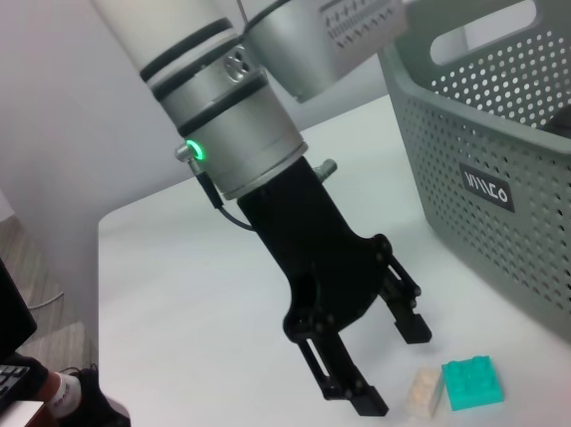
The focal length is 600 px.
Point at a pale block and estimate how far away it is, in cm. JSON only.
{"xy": [423, 391], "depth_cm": 39.1}
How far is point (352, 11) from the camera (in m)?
0.338
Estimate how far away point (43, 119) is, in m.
0.807
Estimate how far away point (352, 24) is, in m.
0.338
